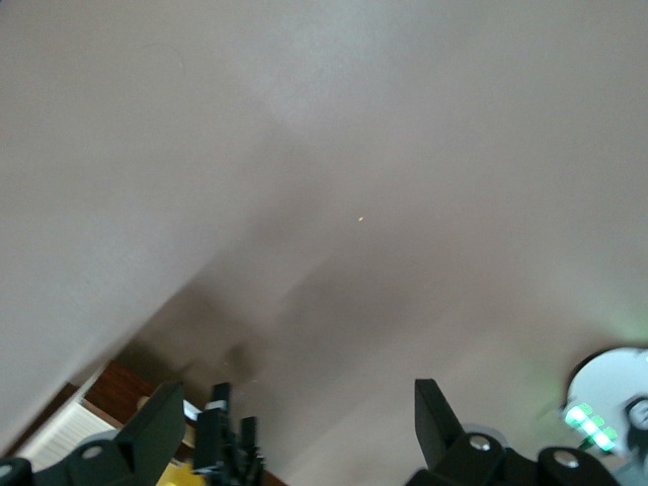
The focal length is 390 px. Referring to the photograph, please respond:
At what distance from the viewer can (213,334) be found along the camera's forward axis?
1.970 ft

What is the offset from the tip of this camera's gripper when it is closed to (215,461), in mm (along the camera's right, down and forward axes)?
(-97, 151, 213)

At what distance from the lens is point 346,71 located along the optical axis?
48.6cm

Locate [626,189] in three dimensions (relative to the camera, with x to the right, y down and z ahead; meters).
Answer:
(0.424, -0.078, 0.549)

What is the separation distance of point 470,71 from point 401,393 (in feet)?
1.629

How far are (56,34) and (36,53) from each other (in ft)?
0.108

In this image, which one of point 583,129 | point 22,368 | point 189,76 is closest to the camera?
point 189,76

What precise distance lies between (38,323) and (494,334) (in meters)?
0.700

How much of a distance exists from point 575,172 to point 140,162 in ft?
1.939

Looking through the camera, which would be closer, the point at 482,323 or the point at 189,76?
the point at 189,76

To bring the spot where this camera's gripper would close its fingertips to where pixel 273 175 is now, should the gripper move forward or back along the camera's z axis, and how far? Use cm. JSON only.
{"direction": "forward", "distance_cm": 36.2}

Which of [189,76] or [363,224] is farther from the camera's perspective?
[363,224]

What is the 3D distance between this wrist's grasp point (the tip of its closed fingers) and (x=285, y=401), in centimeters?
52.7

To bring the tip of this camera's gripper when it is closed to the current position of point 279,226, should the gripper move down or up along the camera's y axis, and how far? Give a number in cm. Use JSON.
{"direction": "up", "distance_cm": 8.5}

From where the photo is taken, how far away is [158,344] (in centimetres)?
60.2

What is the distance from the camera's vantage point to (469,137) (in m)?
0.518

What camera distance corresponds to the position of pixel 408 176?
1.747 ft

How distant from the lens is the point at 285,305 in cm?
59.0

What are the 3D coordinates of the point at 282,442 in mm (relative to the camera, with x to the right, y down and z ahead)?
(-76, 345, 678)

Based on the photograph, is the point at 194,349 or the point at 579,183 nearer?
the point at 579,183

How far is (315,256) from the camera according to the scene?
56.6cm

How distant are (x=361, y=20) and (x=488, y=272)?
15.28 inches

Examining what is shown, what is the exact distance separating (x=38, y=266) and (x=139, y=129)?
0.253 metres

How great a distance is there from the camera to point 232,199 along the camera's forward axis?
1.754 ft

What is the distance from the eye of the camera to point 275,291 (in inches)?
22.91

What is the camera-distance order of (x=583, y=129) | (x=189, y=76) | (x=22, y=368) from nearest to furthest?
(x=189, y=76) → (x=583, y=129) → (x=22, y=368)

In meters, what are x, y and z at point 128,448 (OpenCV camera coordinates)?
(-0.057, 0.059, 0.112)
